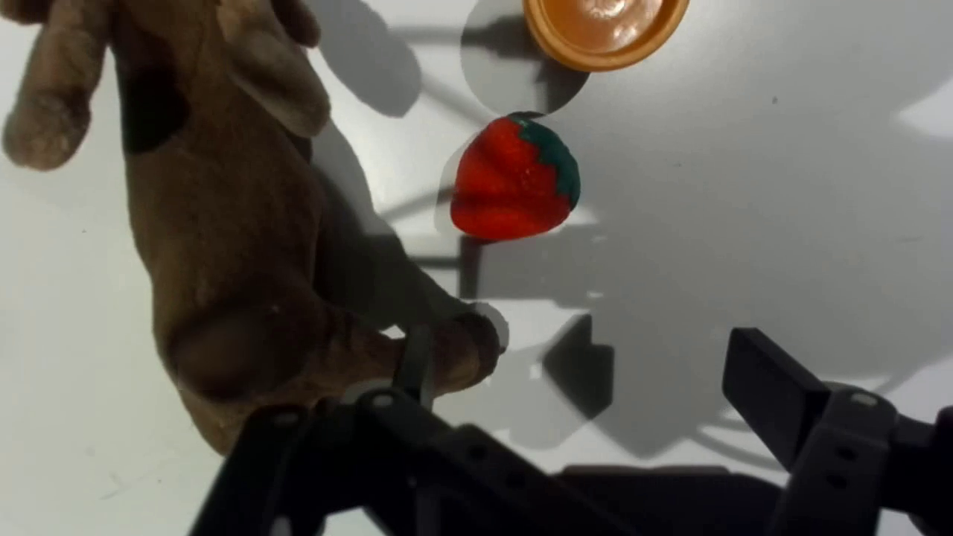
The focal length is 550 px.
A gripper closing on the red strawberry needs an opening of about 4 centimeters.
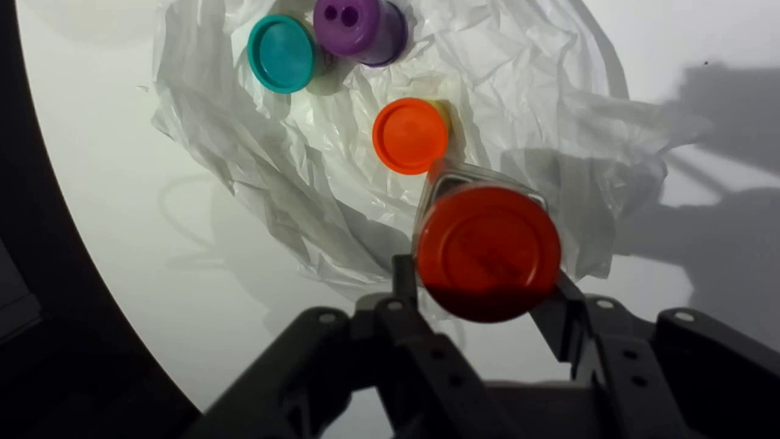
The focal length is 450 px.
A gripper closing on the lid at [489, 244] needs an opening of about 4 centimeters.
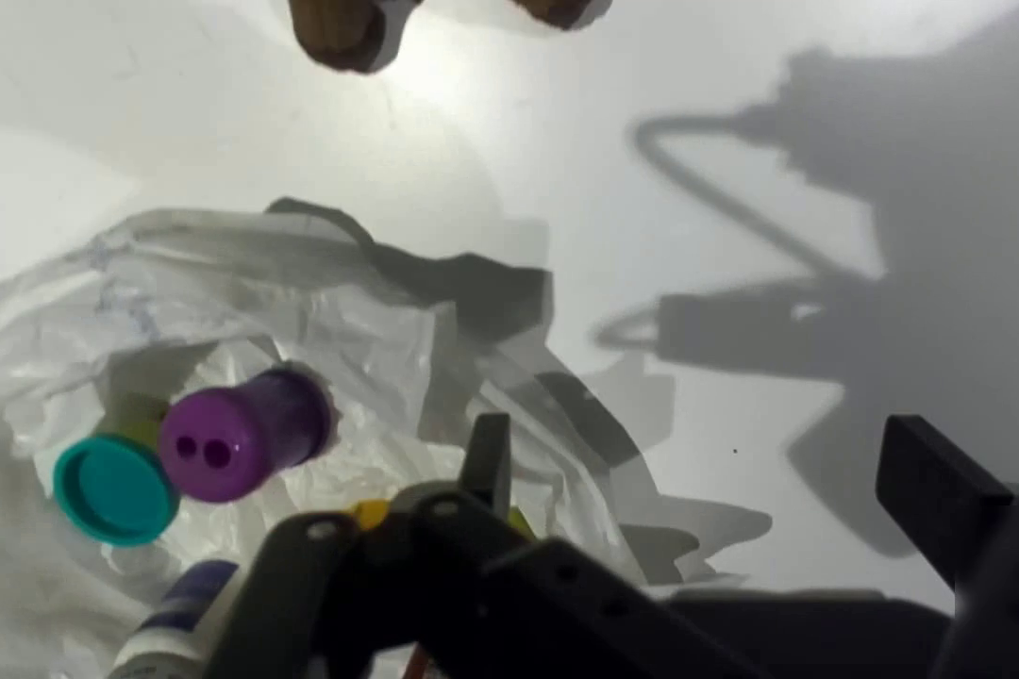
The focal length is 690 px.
A gripper closing on the purple two-hole container needs an opening of about 4 centimeters.
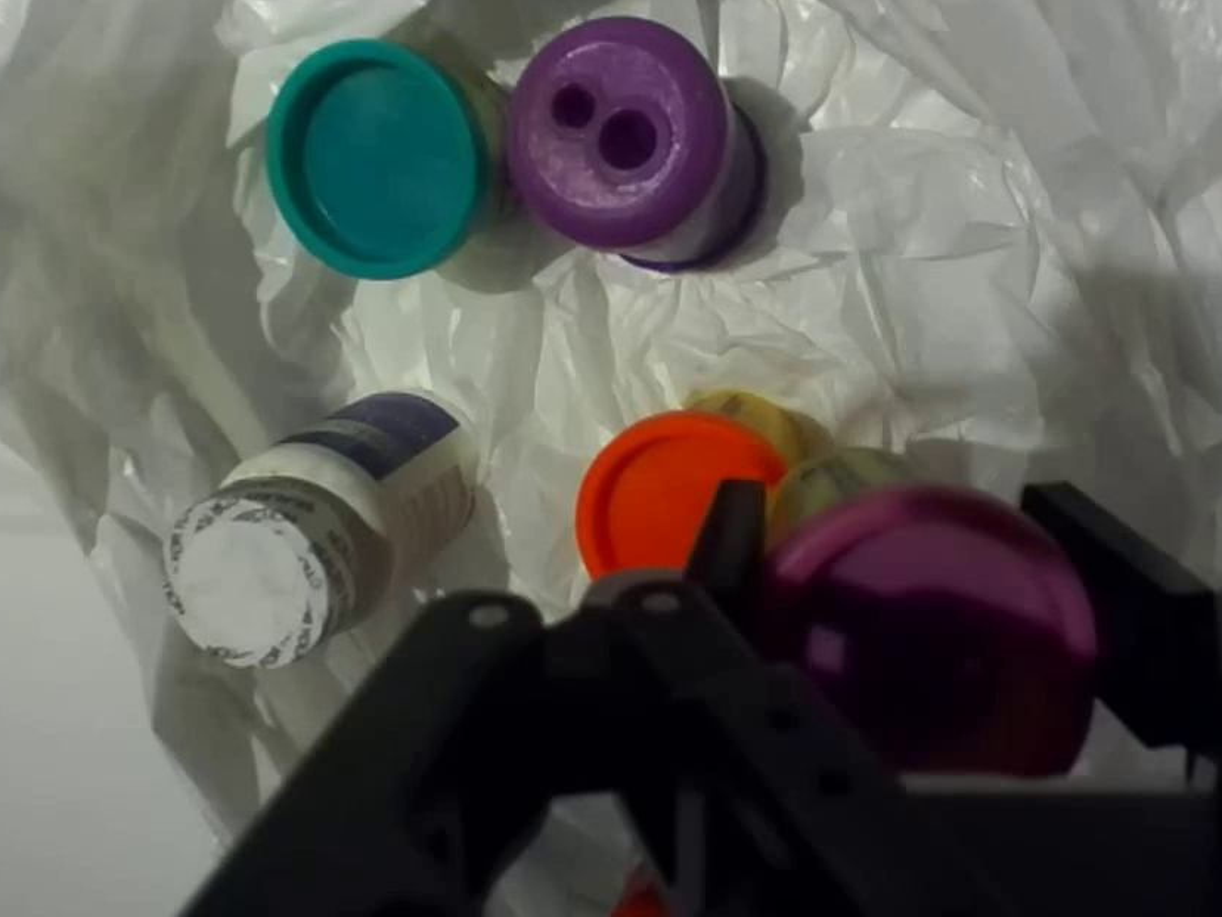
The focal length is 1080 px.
A gripper closing on the white bottle needs an opening of about 4 centimeters.
